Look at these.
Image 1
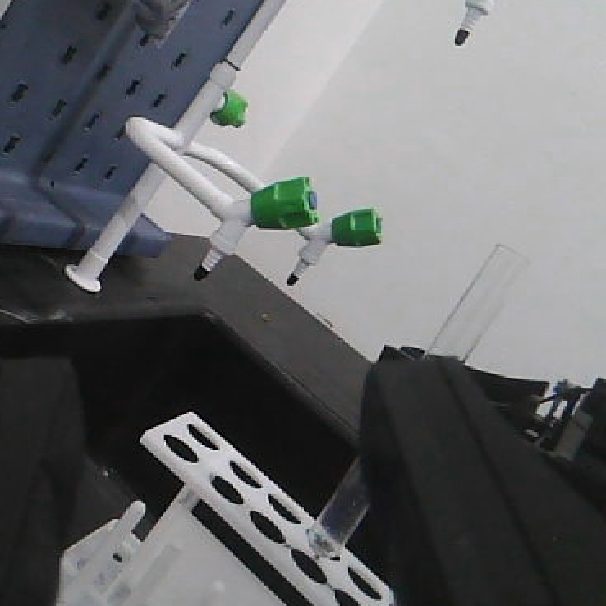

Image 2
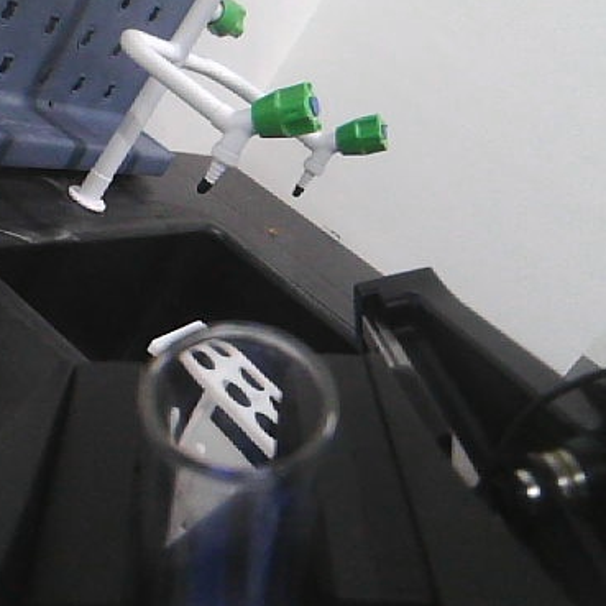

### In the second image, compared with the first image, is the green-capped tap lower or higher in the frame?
Higher.

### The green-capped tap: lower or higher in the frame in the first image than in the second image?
Lower.

